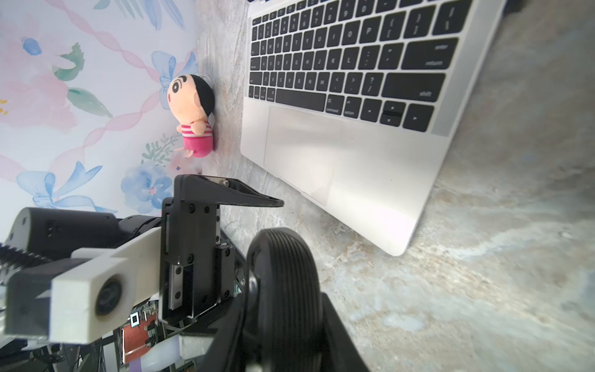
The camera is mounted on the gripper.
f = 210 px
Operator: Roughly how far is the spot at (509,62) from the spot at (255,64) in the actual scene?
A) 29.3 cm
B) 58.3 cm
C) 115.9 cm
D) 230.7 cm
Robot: A
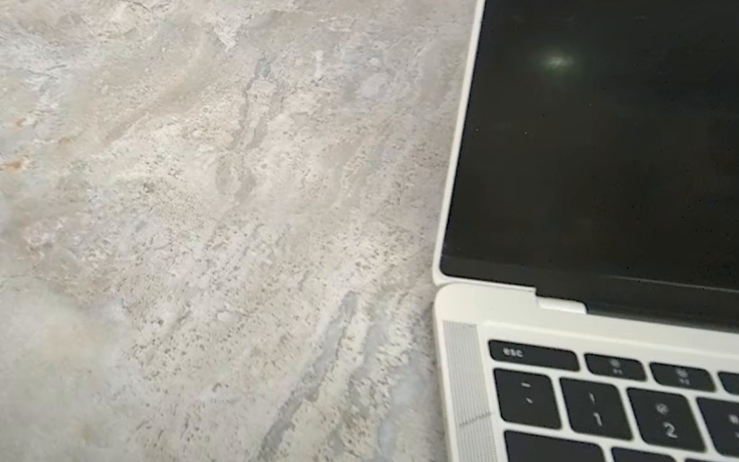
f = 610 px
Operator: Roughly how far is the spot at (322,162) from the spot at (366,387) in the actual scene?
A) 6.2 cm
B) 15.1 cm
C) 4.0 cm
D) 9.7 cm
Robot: D
